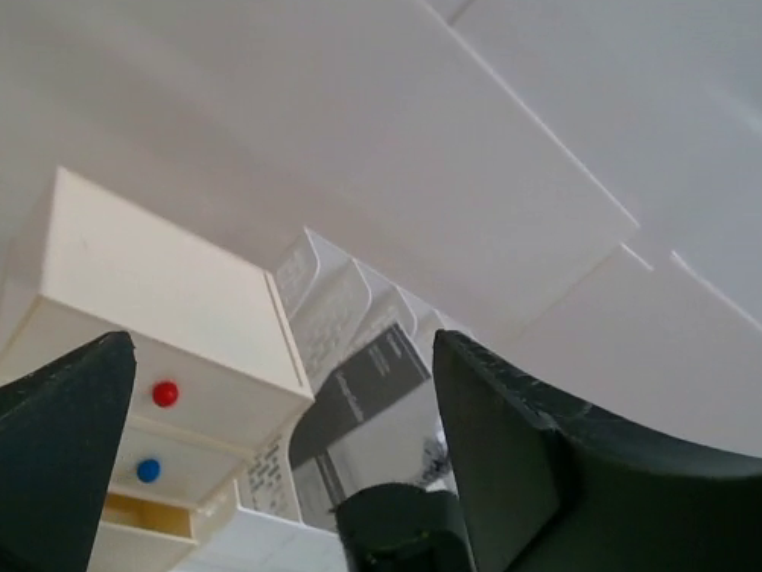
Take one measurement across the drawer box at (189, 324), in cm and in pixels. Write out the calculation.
True size ≈ 25.0 cm
Endpoints: (3, 264), (300, 360)
Apparent size = √((300 - 3)² + (360 - 264)²) = 312 px
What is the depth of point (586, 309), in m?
1.02
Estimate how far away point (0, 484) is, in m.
0.09
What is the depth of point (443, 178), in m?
0.83
